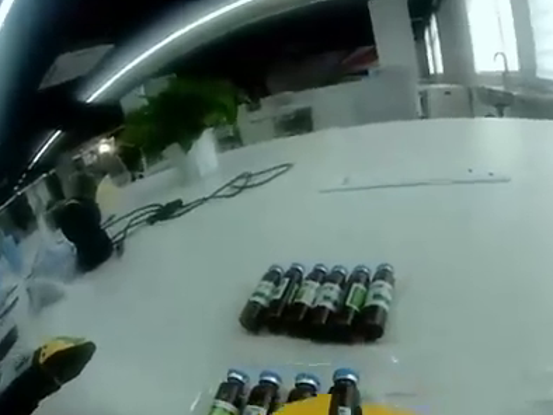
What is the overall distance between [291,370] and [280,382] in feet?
0.080

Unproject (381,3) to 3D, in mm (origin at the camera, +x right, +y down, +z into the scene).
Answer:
(1380, -3443, 3830)

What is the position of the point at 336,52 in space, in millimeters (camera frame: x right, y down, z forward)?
(806, -2599, 4390)

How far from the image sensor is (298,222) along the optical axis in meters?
0.382

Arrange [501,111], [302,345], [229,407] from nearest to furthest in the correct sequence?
1. [229,407]
2. [302,345]
3. [501,111]

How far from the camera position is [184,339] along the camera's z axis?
0.788ft

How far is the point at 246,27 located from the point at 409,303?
5.051 meters

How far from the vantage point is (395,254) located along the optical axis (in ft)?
0.844

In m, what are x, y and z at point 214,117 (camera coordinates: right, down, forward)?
(-0.179, -0.247, 0.777)

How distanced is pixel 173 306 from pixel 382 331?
0.221 m

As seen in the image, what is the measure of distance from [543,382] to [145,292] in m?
0.405

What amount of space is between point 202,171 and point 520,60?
7.633 feet

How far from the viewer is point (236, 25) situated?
408.3cm

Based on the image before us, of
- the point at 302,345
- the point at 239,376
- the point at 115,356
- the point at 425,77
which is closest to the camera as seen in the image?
the point at 239,376

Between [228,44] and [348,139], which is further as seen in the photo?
[228,44]

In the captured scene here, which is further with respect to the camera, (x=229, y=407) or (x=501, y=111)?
(x=501, y=111)

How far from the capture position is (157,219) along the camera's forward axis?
1.962 ft

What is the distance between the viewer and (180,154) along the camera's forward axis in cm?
84.3

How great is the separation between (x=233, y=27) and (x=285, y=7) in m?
0.839

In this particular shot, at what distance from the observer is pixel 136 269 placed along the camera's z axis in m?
0.416

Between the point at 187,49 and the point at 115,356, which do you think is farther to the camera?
the point at 187,49

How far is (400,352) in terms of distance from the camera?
6.28 inches

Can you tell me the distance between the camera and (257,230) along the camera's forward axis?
15.64 inches
